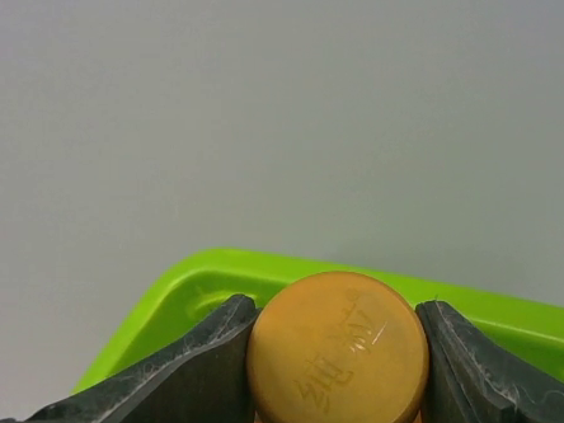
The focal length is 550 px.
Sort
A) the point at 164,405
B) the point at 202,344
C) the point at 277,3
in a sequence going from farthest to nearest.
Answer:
the point at 277,3, the point at 202,344, the point at 164,405

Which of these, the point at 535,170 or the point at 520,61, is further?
the point at 535,170

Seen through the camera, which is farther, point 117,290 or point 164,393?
point 117,290

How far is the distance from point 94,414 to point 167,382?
0.01 meters

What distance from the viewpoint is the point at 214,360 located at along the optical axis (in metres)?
0.10

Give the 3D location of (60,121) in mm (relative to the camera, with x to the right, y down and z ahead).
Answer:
(-141, -57, 376)

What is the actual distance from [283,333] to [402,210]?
1.114 ft

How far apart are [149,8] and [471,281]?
0.35m

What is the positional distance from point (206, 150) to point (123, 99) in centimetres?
6.2

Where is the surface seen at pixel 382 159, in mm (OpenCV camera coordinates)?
(76, -38, 406)

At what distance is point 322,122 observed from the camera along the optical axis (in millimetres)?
384

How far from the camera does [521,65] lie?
0.36 meters

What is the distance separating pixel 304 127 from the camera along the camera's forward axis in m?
0.39

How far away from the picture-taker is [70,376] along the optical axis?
0.55 metres

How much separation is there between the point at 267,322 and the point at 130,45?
10.83 inches

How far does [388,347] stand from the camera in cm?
10.9

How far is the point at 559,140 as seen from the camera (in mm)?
404

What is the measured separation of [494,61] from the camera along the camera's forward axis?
0.36m

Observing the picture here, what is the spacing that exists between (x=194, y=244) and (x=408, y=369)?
0.35 m

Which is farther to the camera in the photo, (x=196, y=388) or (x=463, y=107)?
(x=463, y=107)

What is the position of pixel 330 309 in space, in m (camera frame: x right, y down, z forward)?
(0.011, 0.021, 0.115)

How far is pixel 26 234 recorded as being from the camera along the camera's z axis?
432 millimetres

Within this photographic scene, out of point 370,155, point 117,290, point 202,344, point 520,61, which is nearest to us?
point 202,344
